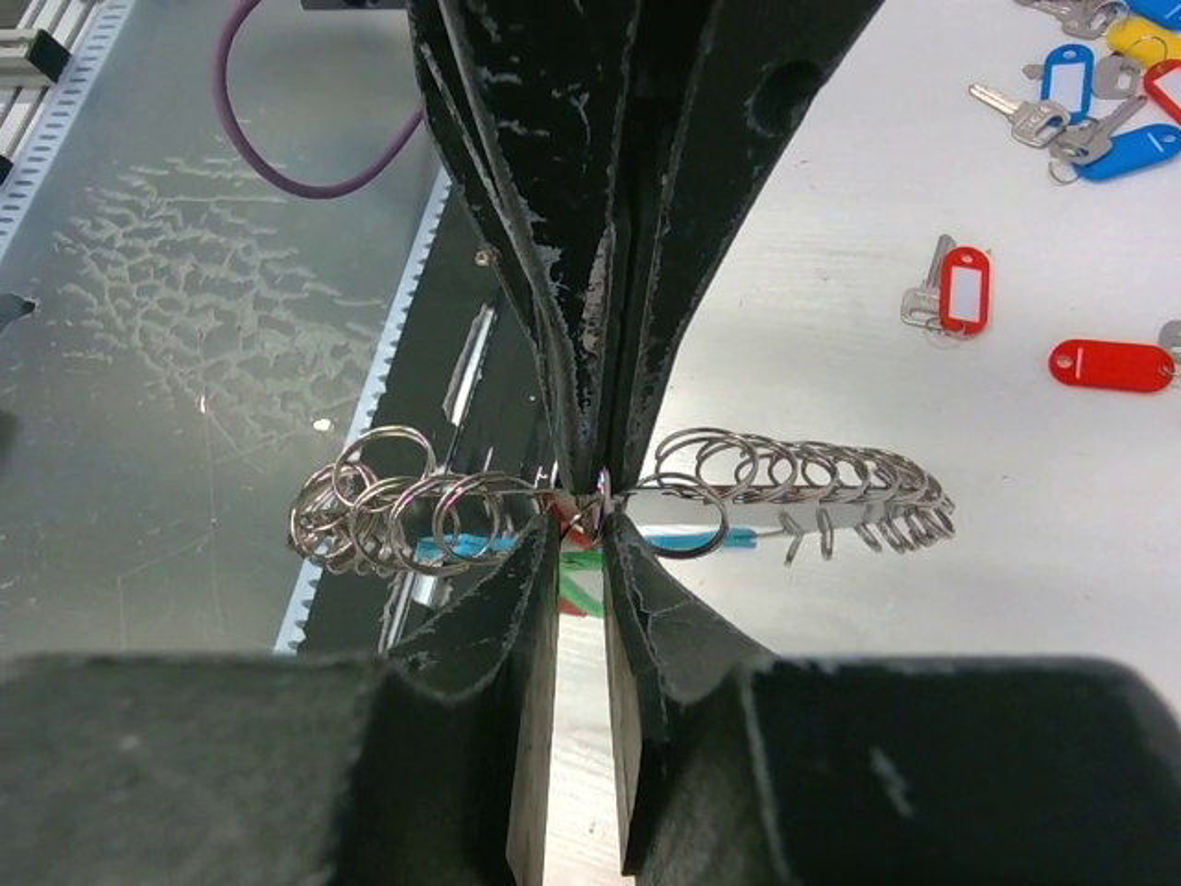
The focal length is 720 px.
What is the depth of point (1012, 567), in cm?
30.9
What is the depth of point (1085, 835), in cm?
3.0
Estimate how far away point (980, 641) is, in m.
0.302
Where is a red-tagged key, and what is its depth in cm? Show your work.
Location: (1080, 360)
Opposite edges: (1110, 388), (1114, 342)
Size in the image = sqrt((1114 - 1110)^2 + (388 - 342)^2) = 46 px
Actual size ≈ 2.1 cm
Distance = focal length * actual size / size in the image = 720 * 2.1 / 46 = 32.9 cm
